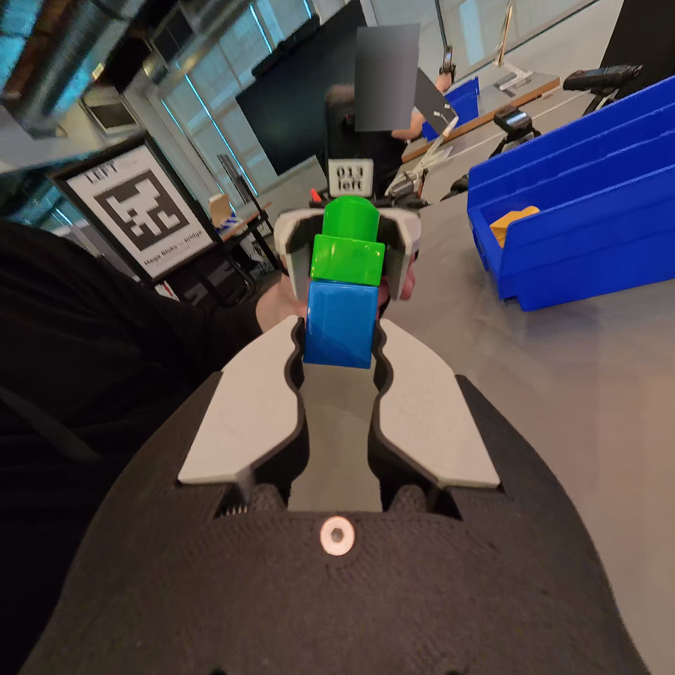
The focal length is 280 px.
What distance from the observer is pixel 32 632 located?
0.690ft

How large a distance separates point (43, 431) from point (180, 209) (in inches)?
28.43

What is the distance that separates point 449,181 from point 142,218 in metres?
0.98

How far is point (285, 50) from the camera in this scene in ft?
9.81

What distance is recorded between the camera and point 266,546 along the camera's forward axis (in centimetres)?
4.9

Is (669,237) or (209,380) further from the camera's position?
(669,237)

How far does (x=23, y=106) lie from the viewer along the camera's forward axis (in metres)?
3.38

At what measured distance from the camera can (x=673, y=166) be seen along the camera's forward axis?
7.11 inches

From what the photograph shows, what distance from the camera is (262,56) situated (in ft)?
13.70

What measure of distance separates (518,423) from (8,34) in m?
4.55

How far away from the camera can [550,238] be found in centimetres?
22.4

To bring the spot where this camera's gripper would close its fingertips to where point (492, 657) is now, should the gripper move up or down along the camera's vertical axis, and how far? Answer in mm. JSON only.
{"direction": "down", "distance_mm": 51}

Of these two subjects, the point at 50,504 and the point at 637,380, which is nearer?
the point at 637,380

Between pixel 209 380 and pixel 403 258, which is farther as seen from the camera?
pixel 403 258

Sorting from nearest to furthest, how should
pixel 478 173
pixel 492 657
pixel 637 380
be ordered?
pixel 492 657 → pixel 637 380 → pixel 478 173

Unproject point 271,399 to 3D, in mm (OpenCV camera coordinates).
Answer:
(-19, 18, 83)

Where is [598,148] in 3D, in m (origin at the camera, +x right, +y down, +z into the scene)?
(0.307, -0.222, 0.332)

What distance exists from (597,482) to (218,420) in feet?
0.69

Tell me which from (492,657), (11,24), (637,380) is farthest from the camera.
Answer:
(11,24)

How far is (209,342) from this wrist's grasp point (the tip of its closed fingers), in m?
0.30

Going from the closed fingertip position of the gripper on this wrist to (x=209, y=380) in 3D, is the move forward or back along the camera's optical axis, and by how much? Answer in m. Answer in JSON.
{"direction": "back", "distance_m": 0.055}

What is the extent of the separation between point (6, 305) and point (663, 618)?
48.3 centimetres

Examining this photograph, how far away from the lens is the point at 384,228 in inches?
6.93

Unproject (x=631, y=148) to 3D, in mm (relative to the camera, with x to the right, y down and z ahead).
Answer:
(336, -216, 324)

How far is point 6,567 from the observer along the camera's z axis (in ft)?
0.67

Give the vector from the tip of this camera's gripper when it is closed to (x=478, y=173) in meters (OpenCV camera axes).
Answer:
(0.186, -0.210, 0.230)

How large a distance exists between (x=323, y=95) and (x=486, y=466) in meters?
4.23
